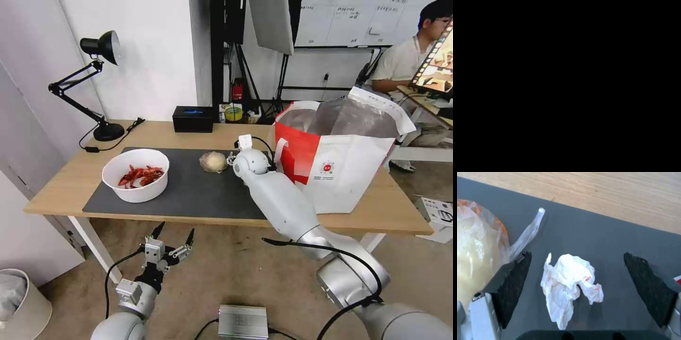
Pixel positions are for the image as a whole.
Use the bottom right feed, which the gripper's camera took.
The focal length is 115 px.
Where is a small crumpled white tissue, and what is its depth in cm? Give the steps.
Pixel: (569, 283)
Edge pixels: (544, 295), (594, 280)
Apparent span = √((594 - 544)² + (295 - 280)²) = 52 px
Physical span ≈ 4.9 cm
Distance from the camera = focal length × physical span / apparent span = 115 × 4.9 / 52 = 10.8 cm
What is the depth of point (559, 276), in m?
0.120
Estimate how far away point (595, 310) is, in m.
0.138
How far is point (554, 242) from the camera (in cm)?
16.5
